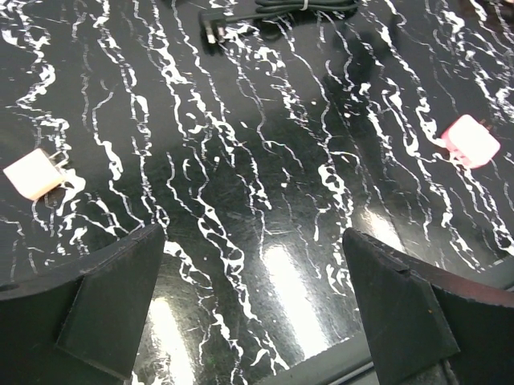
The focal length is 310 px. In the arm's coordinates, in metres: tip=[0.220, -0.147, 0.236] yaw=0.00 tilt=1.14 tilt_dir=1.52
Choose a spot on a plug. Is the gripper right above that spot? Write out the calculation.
Plug: pixel (213, 19)
Where the gripper would land: (233, 263)
Offset right in the picture ~ -0.039 m
Offset up in the picture ~ 0.309 m
Picture right, in the arm's axes = (cos(yaw), sin(yaw)) = (cos(0.00), sin(0.00)) = (1.000, 0.000)
Picture up, in the arm's axes = (-sin(yaw), cos(yaw)) = (0.000, 1.000)
Move = offset right * picture right + offset up * picture up = -0.039 * (1.000, 0.000) + 0.309 * (0.000, 1.000) = (-0.039, 0.309) m
Goal = tip + move = (0.220, -0.147) + (-0.039, 0.309) = (0.181, 0.162) m
Length of the move = sqrt((-0.039)**2 + 0.309**2) = 0.311 m
Lined up (within 0.02 m)? 0.311 >= 0.02, so no
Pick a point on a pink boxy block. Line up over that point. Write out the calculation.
Pink boxy block: pixel (470, 142)
Where the gripper would land: (233, 263)
Offset right in the picture ~ 0.314 m
Offset up in the picture ~ 0.165 m
Picture right, in the arm's axes = (cos(yaw), sin(yaw)) = (cos(0.00), sin(0.00)) = (1.000, 0.000)
Picture up, in the arm's axes = (-sin(yaw), cos(yaw)) = (0.000, 1.000)
Move = offset right * picture right + offset up * picture up = 0.314 * (1.000, 0.000) + 0.165 * (0.000, 1.000) = (0.314, 0.165) m
Goal = tip + move = (0.220, -0.147) + (0.314, 0.165) = (0.534, 0.018) m
Length of the move = sqrt(0.314**2 + 0.165**2) = 0.355 m
Already lined up (within 0.02 m)? 0.355 >= 0.02, so no
